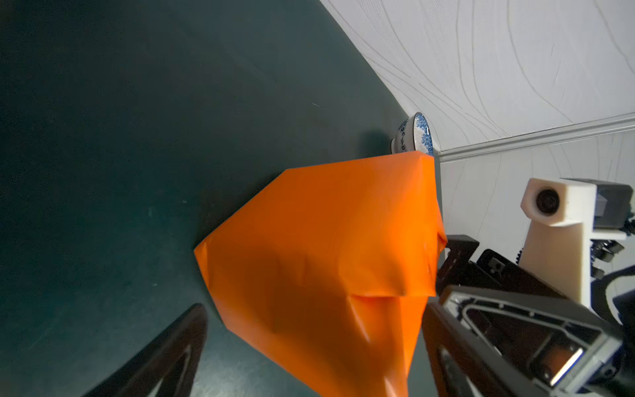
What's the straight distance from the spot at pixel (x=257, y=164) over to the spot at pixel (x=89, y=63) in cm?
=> My estimate is 12.7 cm.
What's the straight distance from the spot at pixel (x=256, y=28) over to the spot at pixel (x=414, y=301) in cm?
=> My estimate is 26.8 cm.
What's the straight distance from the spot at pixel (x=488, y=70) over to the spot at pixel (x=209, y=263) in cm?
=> My estimate is 57.5 cm.
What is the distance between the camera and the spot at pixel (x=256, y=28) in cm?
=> Maybe 23.4 cm.
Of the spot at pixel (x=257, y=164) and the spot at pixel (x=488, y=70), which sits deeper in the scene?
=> The spot at pixel (x=488, y=70), by depth.
